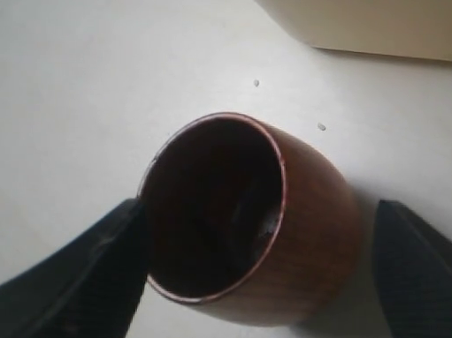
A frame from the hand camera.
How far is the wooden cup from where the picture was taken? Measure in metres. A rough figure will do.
0.21
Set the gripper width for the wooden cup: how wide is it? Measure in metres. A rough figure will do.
0.09
